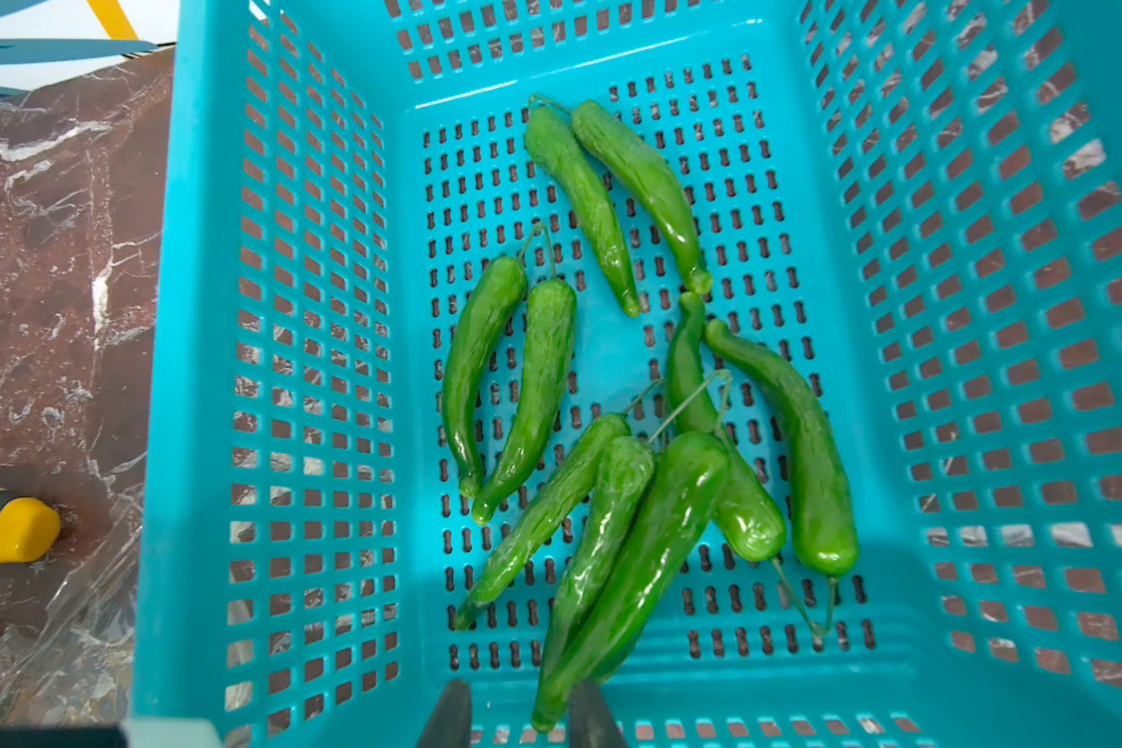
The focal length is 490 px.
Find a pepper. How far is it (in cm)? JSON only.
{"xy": [613, 142], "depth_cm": 21.4}
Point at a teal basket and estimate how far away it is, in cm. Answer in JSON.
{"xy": [950, 173], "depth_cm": 15.5}
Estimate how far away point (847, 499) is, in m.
0.18
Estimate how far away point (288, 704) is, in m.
0.15
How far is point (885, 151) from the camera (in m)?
0.18
